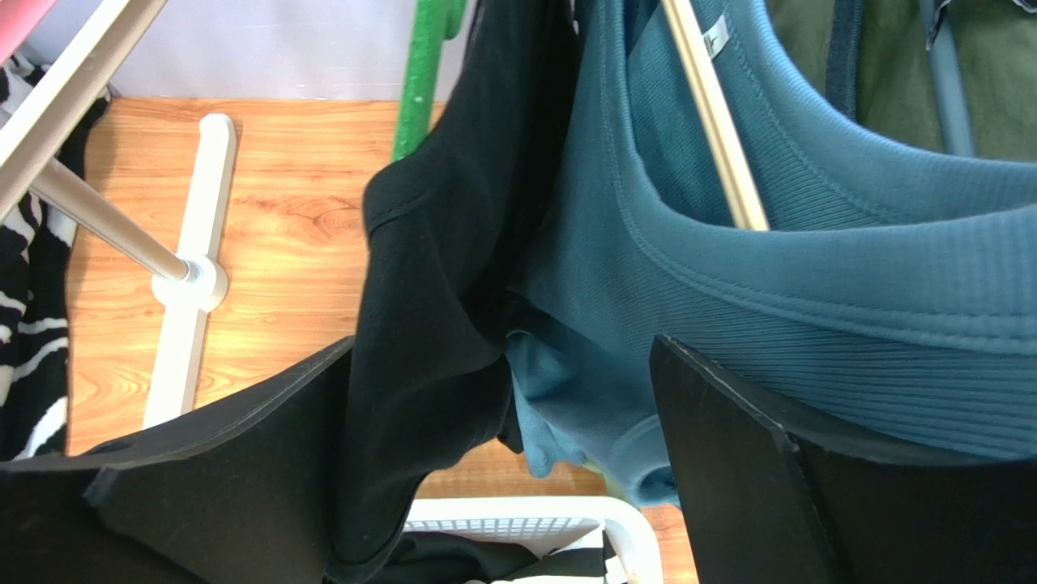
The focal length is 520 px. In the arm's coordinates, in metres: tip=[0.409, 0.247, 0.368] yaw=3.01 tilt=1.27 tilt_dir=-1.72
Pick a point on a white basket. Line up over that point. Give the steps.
White basket: at (538, 521)
Spot straight below the gripper: (494, 453)
Error right in the picture ≈ 0.030 m
Error up in the picture ≈ -0.053 m
Picture right, in the arm's axes = (cos(yaw), sin(yaw)) = (cos(3.01), sin(3.01)) = (-0.991, 0.131)
Picture up, in the arm's axes = (-sin(yaw), cos(yaw)) = (-0.131, -0.991)
Move = error right * picture right + error up * picture up = 0.030 * (-0.991, 0.131) + (-0.053) * (-0.131, -0.991) = (-0.023, 0.056) m
New position = tip + move = (0.409, 0.247) + (-0.023, 0.056) = (0.386, 0.303) m
Distance to move = sqrt((-0.023)^2 + 0.056^2) = 0.061 m
Lined up already (within 0.02 m)? 0.061 >= 0.02, so no
